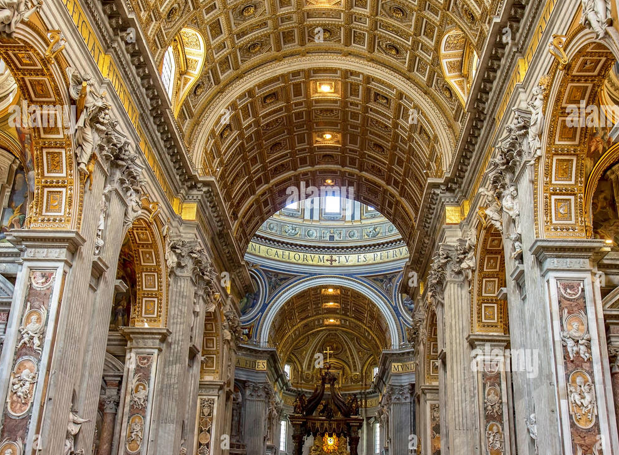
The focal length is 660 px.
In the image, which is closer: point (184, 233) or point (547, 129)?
point (547, 129)

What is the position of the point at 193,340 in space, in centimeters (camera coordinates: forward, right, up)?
(2092, -366, -354)

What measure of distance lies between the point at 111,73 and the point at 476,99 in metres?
8.65

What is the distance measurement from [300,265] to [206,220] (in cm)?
2374

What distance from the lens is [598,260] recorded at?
12362mm

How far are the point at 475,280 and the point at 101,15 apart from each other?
1157 cm

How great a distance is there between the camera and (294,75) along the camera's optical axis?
23905mm

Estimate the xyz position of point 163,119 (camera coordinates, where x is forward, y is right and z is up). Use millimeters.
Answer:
(17532, -3836, 2833)

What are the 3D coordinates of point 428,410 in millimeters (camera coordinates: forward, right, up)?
(25335, 4554, -6995)

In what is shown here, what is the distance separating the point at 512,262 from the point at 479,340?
4.51m

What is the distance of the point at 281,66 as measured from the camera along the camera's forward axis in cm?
2332

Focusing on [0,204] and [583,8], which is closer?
[583,8]

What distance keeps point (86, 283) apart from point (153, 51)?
6.83 meters

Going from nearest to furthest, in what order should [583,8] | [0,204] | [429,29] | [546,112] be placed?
1. [583,8]
2. [546,112]
3. [0,204]
4. [429,29]

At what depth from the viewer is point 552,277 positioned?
39.0 ft

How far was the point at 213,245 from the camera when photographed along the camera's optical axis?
80.2 ft

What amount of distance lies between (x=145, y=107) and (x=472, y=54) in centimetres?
907

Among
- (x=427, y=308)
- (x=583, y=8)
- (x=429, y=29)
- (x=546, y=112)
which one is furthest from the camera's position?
(x=427, y=308)

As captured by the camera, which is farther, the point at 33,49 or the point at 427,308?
the point at 427,308

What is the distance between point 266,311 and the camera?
148 feet

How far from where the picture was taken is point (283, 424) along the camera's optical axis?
5625cm

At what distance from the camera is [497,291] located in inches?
717

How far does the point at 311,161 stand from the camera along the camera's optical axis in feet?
97.0
